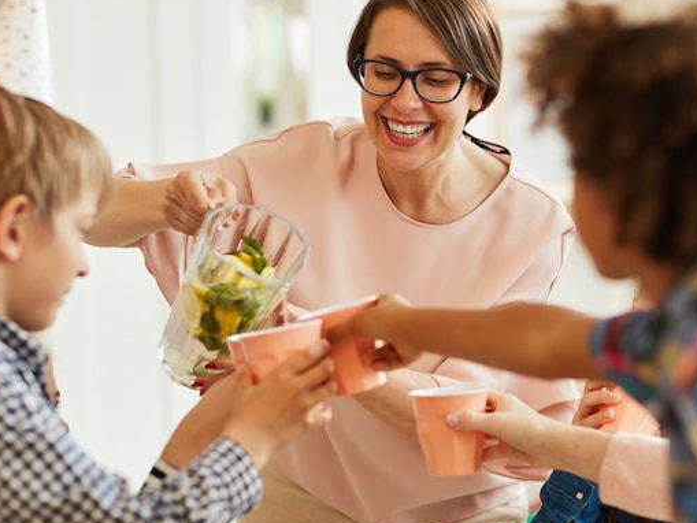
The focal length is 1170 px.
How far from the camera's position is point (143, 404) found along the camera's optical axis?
3464 millimetres

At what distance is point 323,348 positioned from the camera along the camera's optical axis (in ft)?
4.22

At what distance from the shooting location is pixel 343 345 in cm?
134

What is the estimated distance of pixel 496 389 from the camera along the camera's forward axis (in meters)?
1.91

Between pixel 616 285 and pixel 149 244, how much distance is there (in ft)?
6.91

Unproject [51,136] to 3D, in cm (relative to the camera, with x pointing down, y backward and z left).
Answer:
(-13, -122, 31)

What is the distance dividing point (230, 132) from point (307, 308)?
5.21 ft

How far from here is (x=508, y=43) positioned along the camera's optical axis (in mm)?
3474

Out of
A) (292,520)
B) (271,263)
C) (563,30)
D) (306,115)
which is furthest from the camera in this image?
(306,115)

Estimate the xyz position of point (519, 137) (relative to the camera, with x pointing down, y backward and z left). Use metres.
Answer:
(-0.38, -3.61, -0.53)

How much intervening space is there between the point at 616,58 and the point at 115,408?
272cm

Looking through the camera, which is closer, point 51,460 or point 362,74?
point 51,460

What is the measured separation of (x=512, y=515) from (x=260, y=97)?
2328mm

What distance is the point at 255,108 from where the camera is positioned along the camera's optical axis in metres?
4.02

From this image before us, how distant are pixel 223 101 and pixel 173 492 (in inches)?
93.9

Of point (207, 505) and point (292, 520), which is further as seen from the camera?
point (292, 520)

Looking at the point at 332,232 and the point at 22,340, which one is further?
the point at 332,232

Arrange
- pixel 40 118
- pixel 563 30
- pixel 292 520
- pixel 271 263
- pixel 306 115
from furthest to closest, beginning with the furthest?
pixel 306 115
pixel 292 520
pixel 271 263
pixel 40 118
pixel 563 30

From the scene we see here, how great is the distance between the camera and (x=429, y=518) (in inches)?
75.3

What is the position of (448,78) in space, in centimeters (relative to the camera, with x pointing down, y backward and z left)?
(-30, -191, -16)

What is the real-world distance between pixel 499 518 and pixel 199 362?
26.7 inches

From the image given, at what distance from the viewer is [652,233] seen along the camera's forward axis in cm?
94

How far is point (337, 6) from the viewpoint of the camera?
3468mm
